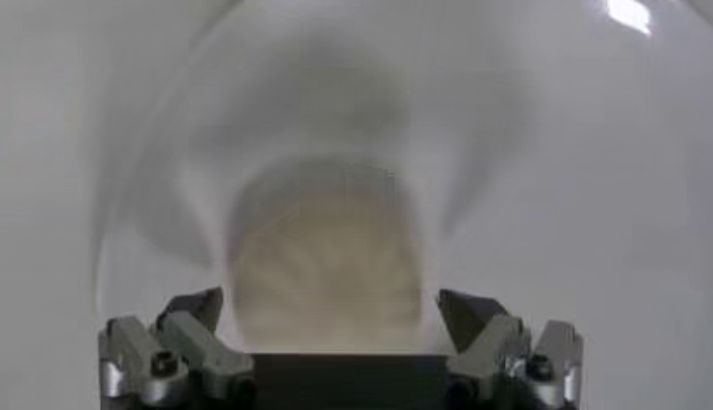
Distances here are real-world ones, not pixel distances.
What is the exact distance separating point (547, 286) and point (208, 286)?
0.16 metres

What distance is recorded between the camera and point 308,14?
21.8cm

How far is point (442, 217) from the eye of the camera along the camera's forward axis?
263mm

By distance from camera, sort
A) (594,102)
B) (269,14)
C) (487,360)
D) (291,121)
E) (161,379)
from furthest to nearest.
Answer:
(594,102)
(291,121)
(269,14)
(487,360)
(161,379)

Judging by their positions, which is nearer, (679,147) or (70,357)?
(70,357)

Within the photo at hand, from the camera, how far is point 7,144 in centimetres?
22.2

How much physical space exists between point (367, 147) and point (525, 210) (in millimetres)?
81

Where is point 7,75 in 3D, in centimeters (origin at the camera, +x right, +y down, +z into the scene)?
(-14.5, -5.4, 22.0)

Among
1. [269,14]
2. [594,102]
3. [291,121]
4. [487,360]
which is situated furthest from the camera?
[594,102]

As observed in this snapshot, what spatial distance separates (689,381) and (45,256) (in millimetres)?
307

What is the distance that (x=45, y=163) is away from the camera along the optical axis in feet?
0.74

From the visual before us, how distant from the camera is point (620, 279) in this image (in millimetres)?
284

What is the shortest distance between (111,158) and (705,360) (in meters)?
0.30

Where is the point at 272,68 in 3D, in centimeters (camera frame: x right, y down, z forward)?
(-3.4, -5.6, 22.5)

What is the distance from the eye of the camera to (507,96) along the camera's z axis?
10.25 inches

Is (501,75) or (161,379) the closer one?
(161,379)

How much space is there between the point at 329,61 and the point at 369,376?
0.423ft

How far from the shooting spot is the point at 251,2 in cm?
21.0

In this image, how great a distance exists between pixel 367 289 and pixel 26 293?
15.0cm

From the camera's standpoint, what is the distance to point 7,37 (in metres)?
0.22

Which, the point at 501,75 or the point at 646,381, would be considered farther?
the point at 646,381

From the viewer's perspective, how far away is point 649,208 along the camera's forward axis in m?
0.28

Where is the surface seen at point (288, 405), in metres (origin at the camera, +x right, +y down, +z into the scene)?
(-0.018, 0.051, 0.146)
